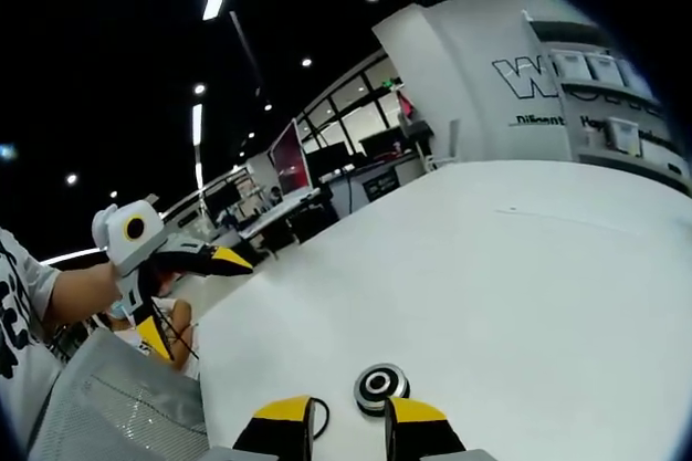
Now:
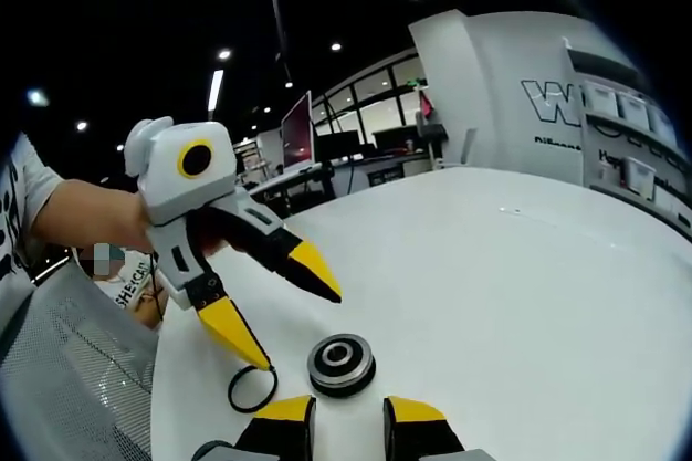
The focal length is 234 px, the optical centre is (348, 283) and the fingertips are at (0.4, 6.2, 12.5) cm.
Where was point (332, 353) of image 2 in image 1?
[373, 382]
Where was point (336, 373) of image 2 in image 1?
[379, 398]
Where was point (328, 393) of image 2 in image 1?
[373, 414]
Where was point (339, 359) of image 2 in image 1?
[380, 387]
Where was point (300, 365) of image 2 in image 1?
[348, 394]
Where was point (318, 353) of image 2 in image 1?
[362, 383]
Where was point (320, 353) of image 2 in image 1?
[363, 383]
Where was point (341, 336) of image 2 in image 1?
[378, 366]
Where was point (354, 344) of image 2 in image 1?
[390, 372]
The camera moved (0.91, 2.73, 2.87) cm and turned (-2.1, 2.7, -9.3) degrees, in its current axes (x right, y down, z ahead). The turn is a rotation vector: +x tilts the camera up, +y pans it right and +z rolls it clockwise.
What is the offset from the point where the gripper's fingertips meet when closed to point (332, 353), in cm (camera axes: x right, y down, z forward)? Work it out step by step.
Same point in image 1: (373, 382)
Lens distortion: too large to triangulate
Estimated depth ≈ 14.5 cm
Right of the camera = (x − centre x) × depth / focal length = (332 − 348) × 14.5 / 234 = -1.0 cm
Down from the camera = (y − centre y) × depth / focal length = (353 − 283) × 14.5 / 234 = 4.3 cm
Offset = (right, down, depth) − fingertips = (-1.0, 4.3, 14.5) − (0.4, 6.2, 12.5) = (-1.4, -1.9, 2.0) cm
Would closing now pinch that exact spot? no
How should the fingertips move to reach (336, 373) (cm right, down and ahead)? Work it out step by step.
Same point in image 1: (379, 398)
Lens distortion: too large to triangulate
Estimated depth ≈ 13.3 cm
Right of the camera ≈ -0.7 cm
Down from the camera ≈ 5.3 cm
Offset = (right, down, depth) − fingertips = (-0.7, 5.3, 13.3) − (0.4, 6.2, 12.5) = (-1.1, -0.9, 0.8) cm
Would closing now pinch that exact spot? maybe
